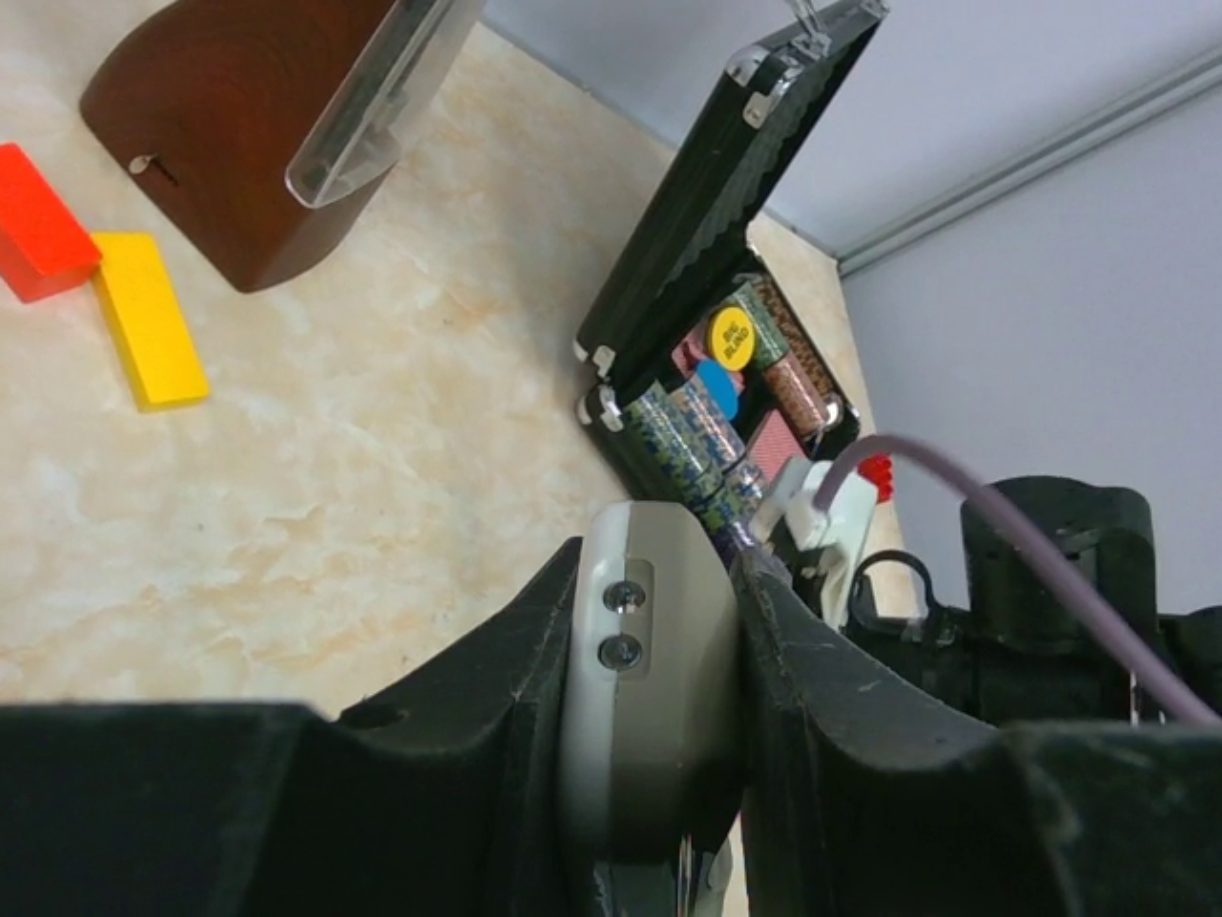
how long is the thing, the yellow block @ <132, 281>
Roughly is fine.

around 8 centimetres

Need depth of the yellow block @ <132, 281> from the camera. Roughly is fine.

around 34 centimetres

